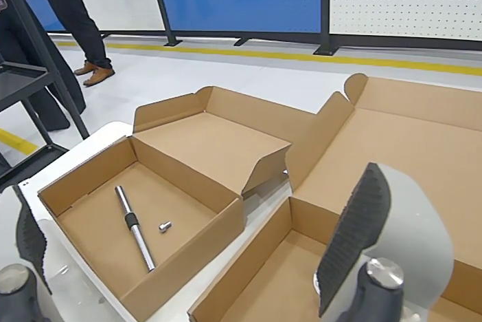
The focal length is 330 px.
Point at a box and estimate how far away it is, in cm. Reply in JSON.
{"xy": [162, 189], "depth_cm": 60.3}
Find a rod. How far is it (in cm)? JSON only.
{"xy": [132, 221], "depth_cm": 54.3}
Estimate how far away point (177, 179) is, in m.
0.581
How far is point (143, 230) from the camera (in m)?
0.540
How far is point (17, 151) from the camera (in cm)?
168.5
